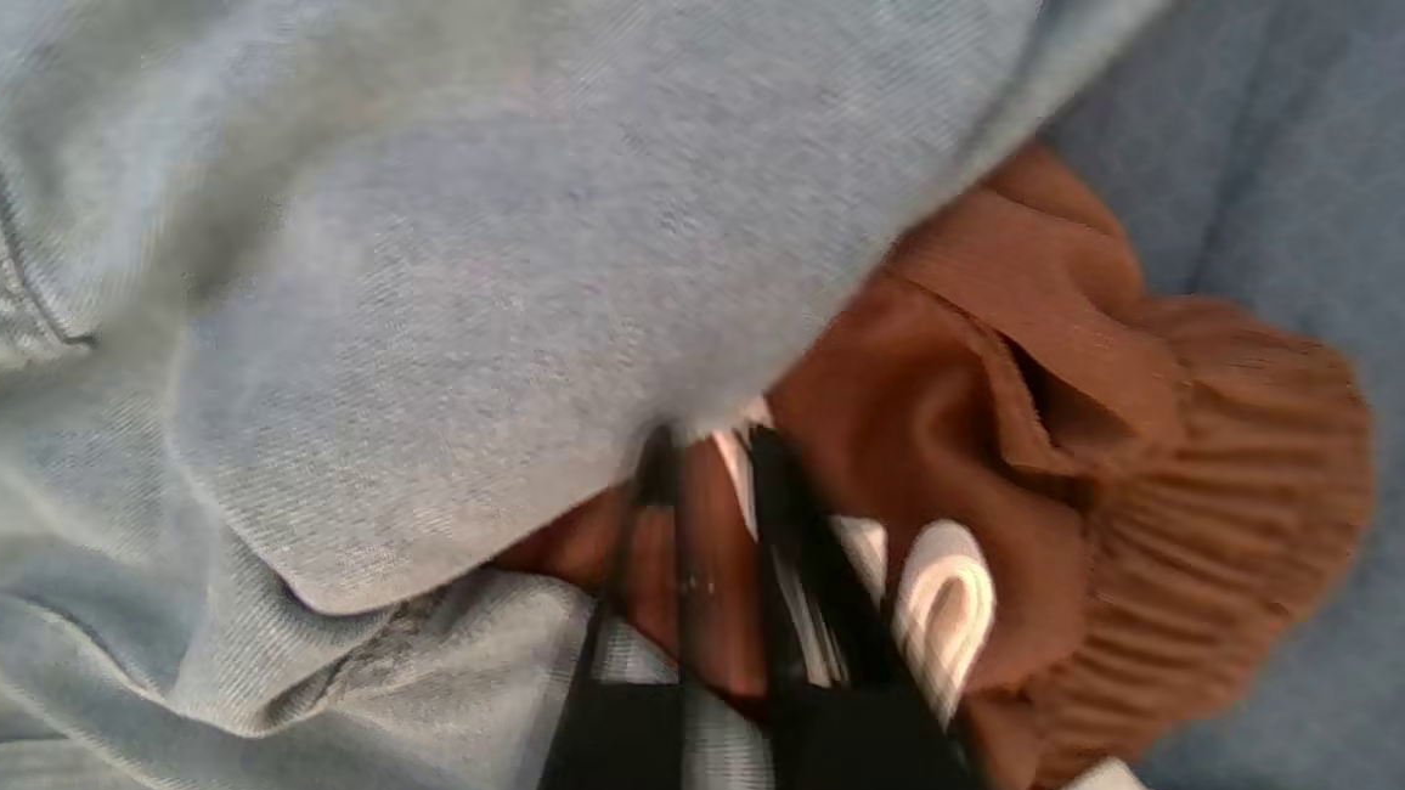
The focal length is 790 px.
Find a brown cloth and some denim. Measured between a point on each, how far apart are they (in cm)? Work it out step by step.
Brown cloth: pixel (1092, 417), depth ≈ 12.2 cm
Denim: pixel (320, 253), depth ≈ 14.1 cm
Gap across the image ≈ 13.2 cm
Depth gap = 14.1 - 12.2 = 1.9 cm
Distance = √(gap across the image² + depth gap²) = √(13.2² + 1.9²) = 13.3 cm
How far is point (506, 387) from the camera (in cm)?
13.2
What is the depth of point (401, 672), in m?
0.159
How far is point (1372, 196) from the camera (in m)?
0.132
